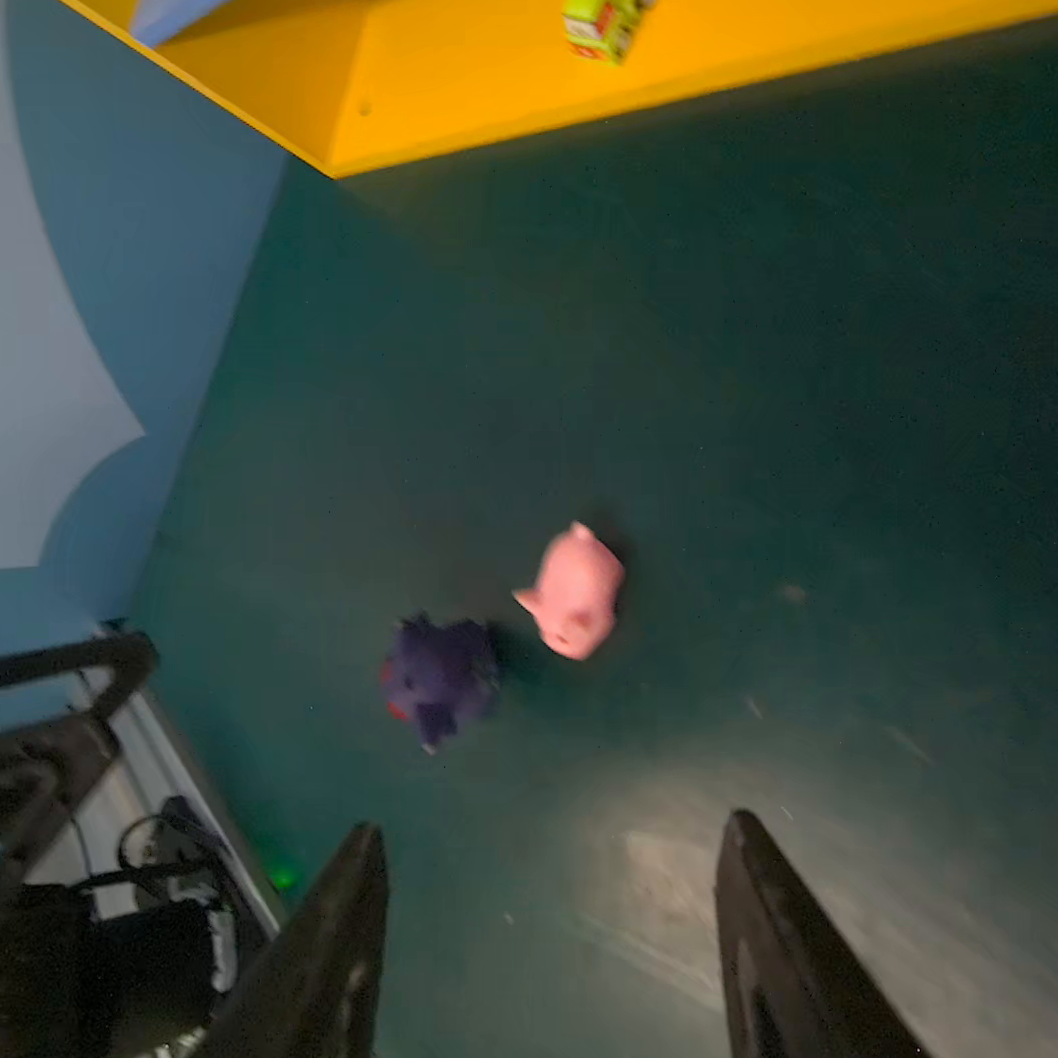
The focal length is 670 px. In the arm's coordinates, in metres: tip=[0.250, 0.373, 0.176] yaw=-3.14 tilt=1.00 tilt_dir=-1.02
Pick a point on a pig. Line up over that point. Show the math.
Pig: at (572, 596)
Spot straight below the gripper: (845, 777)
Gap right in the picture ≈ -0.085 m
Gap up in the picture ≈ 0.060 m
Picture right, in the arm's axes = (cos(yaw), sin(yaw)) = (cos(-3.14), sin(-3.14)) = (-1.000, -0.002)
Picture up, in the arm's axes = (-sin(yaw), cos(yaw)) = (0.002, -1.000)
Move = gap right × picture right + gap up × picture up = -0.085 × (-1.000, -0.002) + 0.060 × (0.002, -1.000) = (0.085, -0.060) m
New position = tip + move = (0.250, 0.373) + (0.085, -0.060) = (0.335, 0.313) m
Distance to move = √(0.085² + (-0.060)²) = 0.104 m
Already lined up (within 0.02 m)? 0.104 ≥ 0.02, so no
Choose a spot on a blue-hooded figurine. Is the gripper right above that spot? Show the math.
Blue-hooded figurine: at (439, 671)
Spot straight below the gripper: (845, 777)
Gap right in the picture ≈ -0.135 m
Gap up in the picture ≈ 0.035 m
Picture right, in the arm's axes = (cos(yaw), sin(yaw)) = (cos(-3.14), sin(-3.14)) = (-1.000, -0.002)
Picture up, in the arm's axes = (-sin(yaw), cos(yaw)) = (0.002, -1.000)
Move = gap right × picture right + gap up × picture up = -0.135 × (-1.000, -0.002) + 0.035 × (0.002, -1.000) = (0.135, -0.035) m
New position = tip + move = (0.250, 0.373) + (0.135, -0.035) = (0.385, 0.338) m
Distance to move = √(0.135² + (-0.035)²) = 0.139 m
Lined up (within 0.02 m)? 0.139 ≥ 0.02, so no
